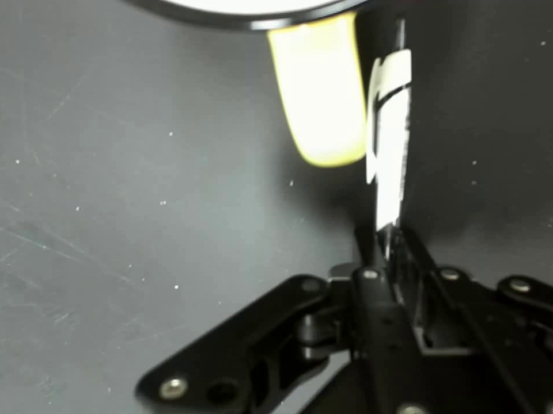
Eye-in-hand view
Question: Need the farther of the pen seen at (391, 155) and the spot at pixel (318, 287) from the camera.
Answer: pen seen at (391, 155)

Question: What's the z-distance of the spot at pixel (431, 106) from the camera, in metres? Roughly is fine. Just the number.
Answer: 0.15

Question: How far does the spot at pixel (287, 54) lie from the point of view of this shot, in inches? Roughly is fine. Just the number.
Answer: 3

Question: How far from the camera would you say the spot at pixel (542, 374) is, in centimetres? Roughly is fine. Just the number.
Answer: 7

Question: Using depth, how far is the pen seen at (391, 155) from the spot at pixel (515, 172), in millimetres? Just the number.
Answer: 51

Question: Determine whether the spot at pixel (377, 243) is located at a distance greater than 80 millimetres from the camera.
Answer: Yes.

